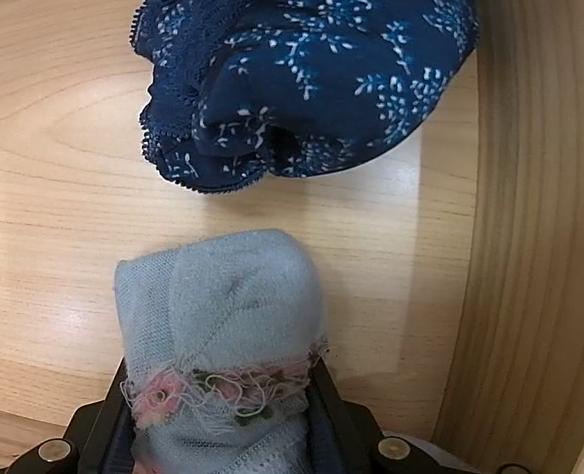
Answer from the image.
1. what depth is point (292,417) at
9.9 cm
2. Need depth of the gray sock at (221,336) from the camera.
9.9 cm
